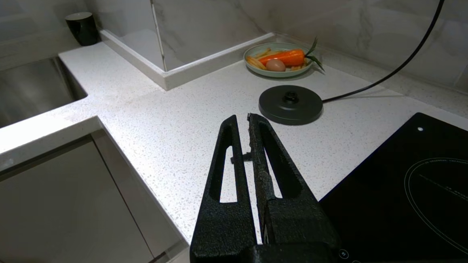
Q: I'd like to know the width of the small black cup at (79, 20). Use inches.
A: about 3.5 inches
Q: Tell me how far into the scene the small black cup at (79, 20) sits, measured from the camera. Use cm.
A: about 89.5 centimetres
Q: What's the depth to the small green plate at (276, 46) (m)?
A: about 0.816 metres
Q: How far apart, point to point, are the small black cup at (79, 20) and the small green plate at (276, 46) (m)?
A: about 0.681 metres
